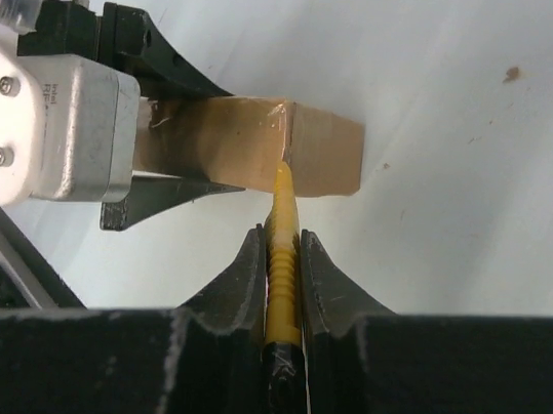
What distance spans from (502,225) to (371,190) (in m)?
0.086

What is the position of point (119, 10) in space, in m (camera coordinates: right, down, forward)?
(-0.066, -0.083, 0.165)

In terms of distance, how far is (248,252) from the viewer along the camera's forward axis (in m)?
0.118

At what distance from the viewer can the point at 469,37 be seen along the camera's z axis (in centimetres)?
26.6

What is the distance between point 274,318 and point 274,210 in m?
0.059

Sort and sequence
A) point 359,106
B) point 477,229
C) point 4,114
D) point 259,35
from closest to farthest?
point 4,114, point 477,229, point 359,106, point 259,35

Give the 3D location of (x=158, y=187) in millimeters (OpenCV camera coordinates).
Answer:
(-59, -10, 201)

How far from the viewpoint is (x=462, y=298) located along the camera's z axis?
0.239m

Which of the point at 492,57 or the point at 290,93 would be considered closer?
the point at 492,57

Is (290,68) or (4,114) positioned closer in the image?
(4,114)

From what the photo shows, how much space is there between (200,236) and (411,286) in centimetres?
19.0

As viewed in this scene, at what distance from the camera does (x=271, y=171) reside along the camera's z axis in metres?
0.211

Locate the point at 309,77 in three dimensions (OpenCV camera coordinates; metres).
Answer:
(0.027, -0.110, 0.331)

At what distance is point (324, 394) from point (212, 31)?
0.416m

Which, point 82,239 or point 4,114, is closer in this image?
point 4,114

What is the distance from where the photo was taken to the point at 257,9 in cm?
38.2

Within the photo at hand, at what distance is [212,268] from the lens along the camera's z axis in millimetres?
347

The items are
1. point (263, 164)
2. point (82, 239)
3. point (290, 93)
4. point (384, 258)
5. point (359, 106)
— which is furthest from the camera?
point (82, 239)

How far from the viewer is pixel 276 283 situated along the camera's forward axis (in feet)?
0.368

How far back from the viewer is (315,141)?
0.227m

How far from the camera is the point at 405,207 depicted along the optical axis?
0.267 meters

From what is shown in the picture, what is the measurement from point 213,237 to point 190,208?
0.141 ft

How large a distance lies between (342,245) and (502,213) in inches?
4.17
